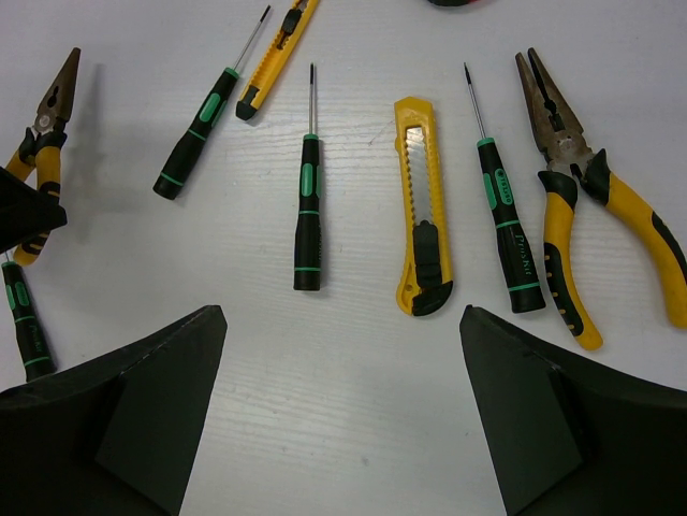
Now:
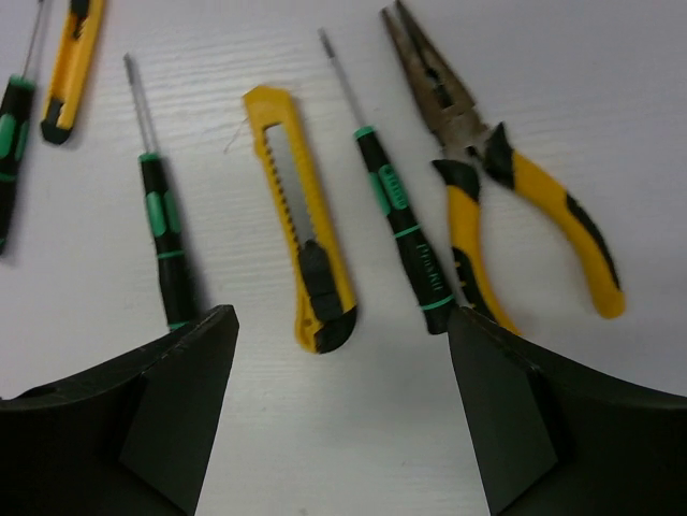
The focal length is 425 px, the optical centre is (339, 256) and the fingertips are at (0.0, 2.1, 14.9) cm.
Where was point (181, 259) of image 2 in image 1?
[317, 219]
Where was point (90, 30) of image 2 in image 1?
[290, 44]
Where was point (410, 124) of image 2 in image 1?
[525, 141]
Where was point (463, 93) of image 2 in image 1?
[574, 121]
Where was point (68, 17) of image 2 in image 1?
[277, 33]
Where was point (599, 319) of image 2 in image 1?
[670, 327]
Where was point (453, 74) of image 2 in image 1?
[568, 106]
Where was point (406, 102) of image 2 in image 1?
[524, 124]
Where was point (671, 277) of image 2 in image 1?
out of view
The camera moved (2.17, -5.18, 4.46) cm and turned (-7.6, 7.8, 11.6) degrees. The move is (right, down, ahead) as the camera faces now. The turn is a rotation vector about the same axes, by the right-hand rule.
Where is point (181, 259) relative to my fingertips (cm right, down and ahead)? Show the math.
Match in image 1: (317, 219)
Lens distortion: small
With the camera's turn undone = (317, 219) rotated by (7.6, -7.8, -11.6) degrees = (244, 172)
Parallax in y = 172 − 259 = -87 px
Pixels from centre = 172 − 256 = -84 px
Depth = (focal length × move down − pixels from centre × move ahead) / parallax = (425 × (-5.18) − (-84) × 4.46) / (-87) = (-2201.5 − (-374.64)) / (-87) = -1826.86 / (-87) = 21.0 cm
Right of the camera = (x − centre x) × depth / focal length = (181 − 339) × 21.0 / 425 = -7.8 cm
Down from the camera = (y − centre y) × depth / focal length = (259 − 256) × 21.0 / 425 = 0.1 cm
From the fingertips = (right, down, depth) − fingertips = (-7.8, 0.1, 21.0) − (0.0, 2.1, 14.9) = (-7.8, -2.0, 6.1) cm
Would the fingertips close on that exact spot? no
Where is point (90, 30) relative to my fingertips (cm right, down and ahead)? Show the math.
Match in image 1: (290, 44)
Lens distortion: small
With the camera's turn undone = (290, 44) rotated by (7.6, -7.8, -11.6) degrees = (171, -18)
Parallax in x = 171 − 90 = 81 px
Pixels from centre = 171 − 339 = -168 px
Depth = (focal length × move right − pixels from centre × move ahead) / parallax = (425 × 2.17 − (-168) × 4.46) / 81 = (922.25 − (-749.28)) / 81 = 1671.53 / 81 = 20.6 cm
Right of the camera ≈ -12.3 cm
Down from the camera ≈ -11.1 cm
From the fingertips = (right, down, depth) − fingertips = (-12.3, -11.1, 20.6) − (0.0, 2.1, 14.9) = (-12.3, -13.2, 5.7) cm
Would the fingertips close on that exact spot? no
